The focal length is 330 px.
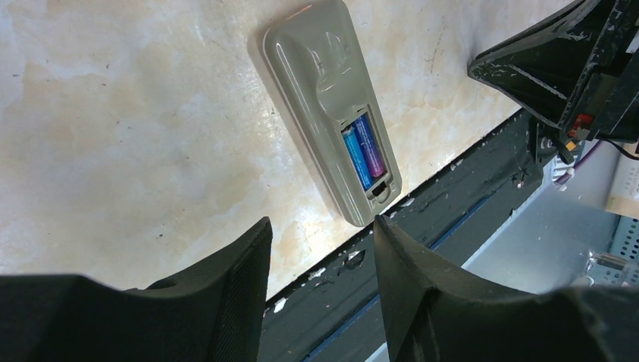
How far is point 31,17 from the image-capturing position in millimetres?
111

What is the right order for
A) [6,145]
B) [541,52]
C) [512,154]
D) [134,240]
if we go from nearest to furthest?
1. [6,145]
2. [134,240]
3. [541,52]
4. [512,154]

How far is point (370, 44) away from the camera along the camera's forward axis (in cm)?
19.7

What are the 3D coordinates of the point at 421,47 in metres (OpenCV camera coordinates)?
(0.067, -0.092, 0.223)

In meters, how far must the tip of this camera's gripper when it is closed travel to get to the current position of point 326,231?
0.073

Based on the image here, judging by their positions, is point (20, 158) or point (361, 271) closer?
point (20, 158)

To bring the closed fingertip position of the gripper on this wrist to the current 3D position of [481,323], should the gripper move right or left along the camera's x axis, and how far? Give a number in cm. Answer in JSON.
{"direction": "right", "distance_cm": 2.5}

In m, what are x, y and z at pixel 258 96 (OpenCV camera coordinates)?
(-0.034, -0.043, 0.166)

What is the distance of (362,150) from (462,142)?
135 mm

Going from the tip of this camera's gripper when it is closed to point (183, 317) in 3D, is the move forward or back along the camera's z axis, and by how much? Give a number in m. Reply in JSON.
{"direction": "back", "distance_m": 0.100}

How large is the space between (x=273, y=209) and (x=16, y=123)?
0.117m

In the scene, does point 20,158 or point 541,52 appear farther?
point 541,52

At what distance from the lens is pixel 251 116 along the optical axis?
0.166 metres

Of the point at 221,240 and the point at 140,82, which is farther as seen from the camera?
the point at 221,240

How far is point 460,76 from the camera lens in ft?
0.841

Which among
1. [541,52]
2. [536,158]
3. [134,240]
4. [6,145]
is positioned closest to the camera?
[6,145]

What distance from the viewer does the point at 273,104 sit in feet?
0.563

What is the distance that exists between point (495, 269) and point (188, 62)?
1.303 feet

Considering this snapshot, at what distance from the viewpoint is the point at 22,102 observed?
0.116 metres

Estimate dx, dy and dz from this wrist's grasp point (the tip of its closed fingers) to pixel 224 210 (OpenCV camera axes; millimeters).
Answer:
(-53, -4, 23)

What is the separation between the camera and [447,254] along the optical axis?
312 millimetres

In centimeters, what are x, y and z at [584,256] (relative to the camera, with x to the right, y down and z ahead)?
(49.6, 14.5, 61.4)

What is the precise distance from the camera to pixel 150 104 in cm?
13.9

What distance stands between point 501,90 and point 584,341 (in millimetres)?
252

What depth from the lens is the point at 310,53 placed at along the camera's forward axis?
0.503 feet

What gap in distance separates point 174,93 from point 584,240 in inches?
27.98

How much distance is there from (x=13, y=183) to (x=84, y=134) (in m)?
0.029
